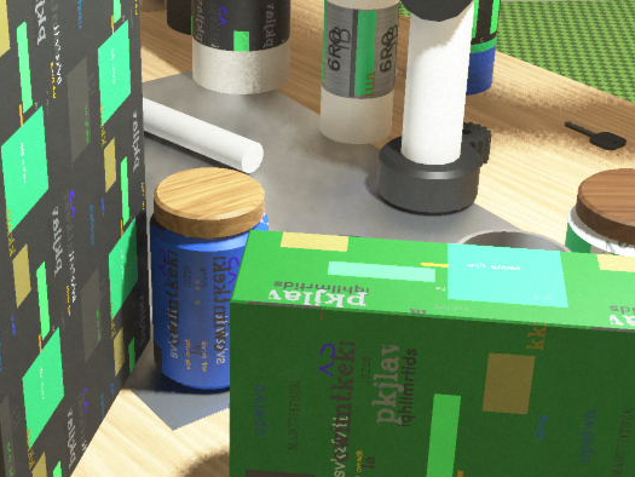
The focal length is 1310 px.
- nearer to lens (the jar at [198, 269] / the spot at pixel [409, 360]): the spot at pixel [409, 360]
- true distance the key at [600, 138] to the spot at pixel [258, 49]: 30.2 cm
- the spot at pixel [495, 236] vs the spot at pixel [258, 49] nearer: the spot at pixel [495, 236]
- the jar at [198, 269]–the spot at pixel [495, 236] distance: 17.4 cm
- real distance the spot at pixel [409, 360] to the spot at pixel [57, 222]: 22.3 cm
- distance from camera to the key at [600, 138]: 108.9 cm
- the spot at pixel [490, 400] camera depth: 48.3 cm
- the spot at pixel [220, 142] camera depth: 101.6 cm
